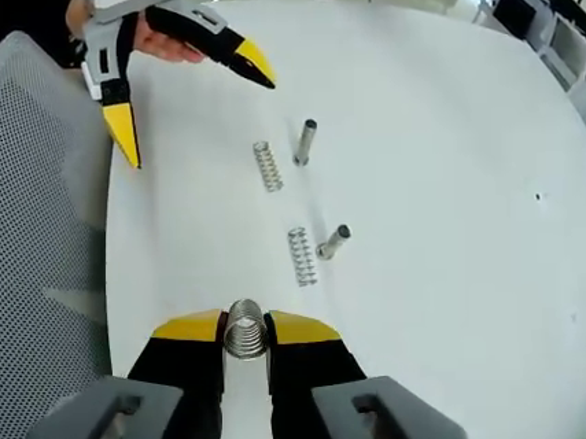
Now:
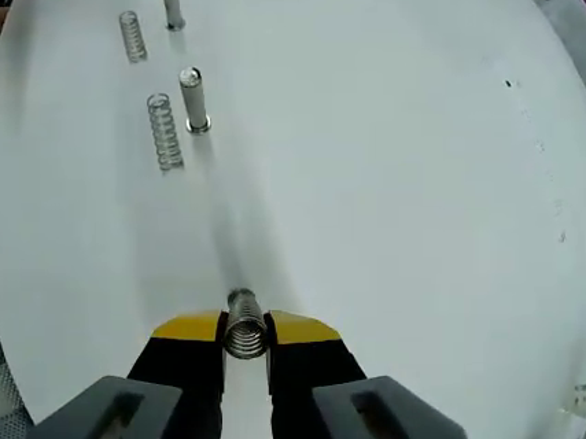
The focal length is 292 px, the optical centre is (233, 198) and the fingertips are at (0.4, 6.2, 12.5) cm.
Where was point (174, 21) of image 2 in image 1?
[301, 157]
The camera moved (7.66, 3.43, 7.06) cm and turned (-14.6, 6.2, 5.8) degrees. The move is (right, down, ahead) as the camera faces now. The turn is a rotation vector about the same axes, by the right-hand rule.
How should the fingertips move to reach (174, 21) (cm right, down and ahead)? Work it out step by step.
Match in image 1: (301, 157)
Lens distortion: too large to triangulate
Depth: about 21.1 cm
Right of the camera: about -5.0 cm
Down from the camera: about -15.0 cm
Offset = (right, down, depth) - fingertips = (-5.0, -15.0, 21.1) - (0.4, 6.2, 12.5) = (-5.4, -21.2, 8.6) cm
Between the fingers? no
